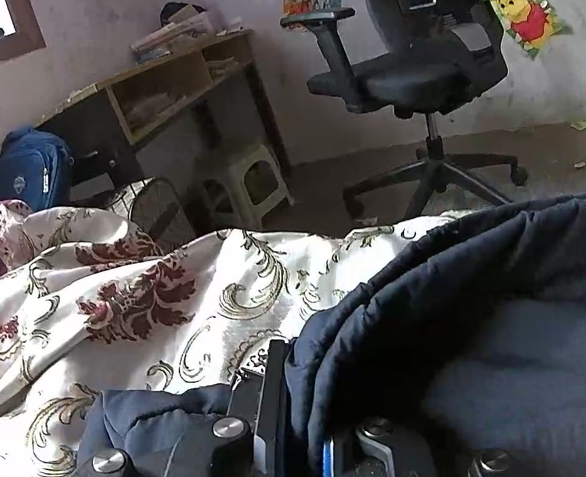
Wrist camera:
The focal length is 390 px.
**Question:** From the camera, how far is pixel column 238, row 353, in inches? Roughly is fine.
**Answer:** 14 in

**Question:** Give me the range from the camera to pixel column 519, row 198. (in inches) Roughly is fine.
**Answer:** 44 in

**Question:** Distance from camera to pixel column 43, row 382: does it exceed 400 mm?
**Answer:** Nope

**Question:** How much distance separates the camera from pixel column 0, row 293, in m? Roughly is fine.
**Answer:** 0.40 m

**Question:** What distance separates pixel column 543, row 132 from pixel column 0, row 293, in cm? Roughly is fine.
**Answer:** 194 cm

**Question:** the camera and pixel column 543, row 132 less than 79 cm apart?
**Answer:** Nope

